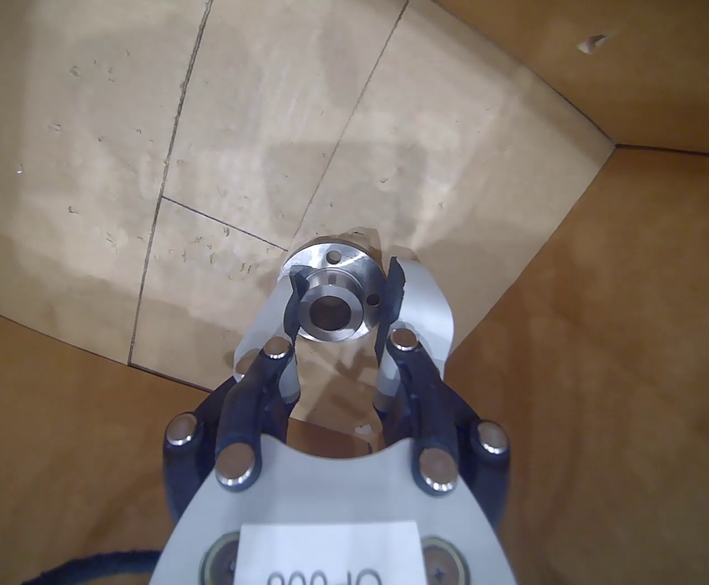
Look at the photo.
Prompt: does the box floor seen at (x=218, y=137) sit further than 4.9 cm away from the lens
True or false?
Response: true

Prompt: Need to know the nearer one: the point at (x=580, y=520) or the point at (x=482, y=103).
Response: the point at (x=580, y=520)

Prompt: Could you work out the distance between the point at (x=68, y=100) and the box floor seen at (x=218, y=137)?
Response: 6.2 cm

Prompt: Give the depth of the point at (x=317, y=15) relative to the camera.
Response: 8.6 cm

